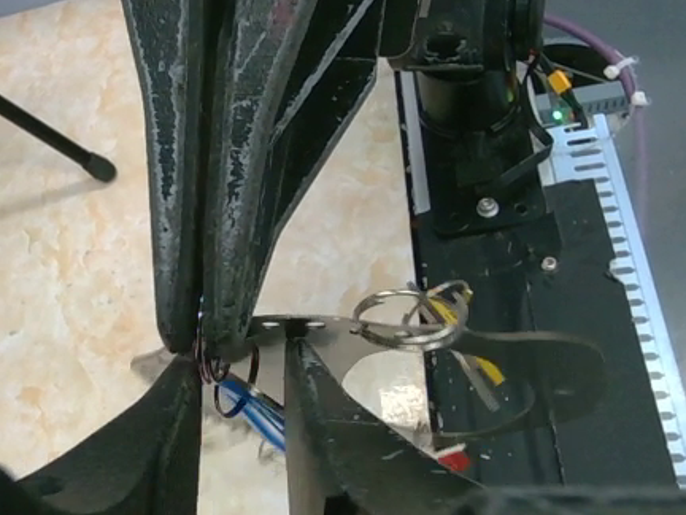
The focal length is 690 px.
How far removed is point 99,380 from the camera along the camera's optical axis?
46.0 cm

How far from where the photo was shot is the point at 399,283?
1.492 feet

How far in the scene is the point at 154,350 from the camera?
462 mm

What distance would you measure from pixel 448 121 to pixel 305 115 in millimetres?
329

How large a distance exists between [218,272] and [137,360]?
37.8cm

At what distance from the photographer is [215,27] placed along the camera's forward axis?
106mm

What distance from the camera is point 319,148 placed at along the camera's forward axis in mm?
145

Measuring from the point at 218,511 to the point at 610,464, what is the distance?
0.219 metres

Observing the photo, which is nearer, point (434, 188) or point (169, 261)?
point (169, 261)

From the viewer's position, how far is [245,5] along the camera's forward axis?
3.99 inches

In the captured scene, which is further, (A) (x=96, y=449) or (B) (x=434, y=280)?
(B) (x=434, y=280)

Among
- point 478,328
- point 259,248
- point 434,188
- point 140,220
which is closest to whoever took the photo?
point 259,248

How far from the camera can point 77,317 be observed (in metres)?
0.488

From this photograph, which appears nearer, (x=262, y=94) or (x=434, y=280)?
(x=262, y=94)

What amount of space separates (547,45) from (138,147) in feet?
1.060

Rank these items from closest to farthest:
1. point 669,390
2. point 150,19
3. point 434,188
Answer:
point 150,19, point 669,390, point 434,188

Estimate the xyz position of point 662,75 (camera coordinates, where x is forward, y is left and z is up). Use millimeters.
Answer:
(487, -209, 120)

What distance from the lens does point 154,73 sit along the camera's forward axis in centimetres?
10.4

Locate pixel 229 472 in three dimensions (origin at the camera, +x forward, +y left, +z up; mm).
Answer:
(413, 70, -132)

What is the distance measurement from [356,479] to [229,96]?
0.195ft

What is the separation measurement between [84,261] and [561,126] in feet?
1.173

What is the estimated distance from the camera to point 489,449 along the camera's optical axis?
39.3 centimetres

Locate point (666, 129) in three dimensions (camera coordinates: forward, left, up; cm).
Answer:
(46.8, -20.3, 8.1)
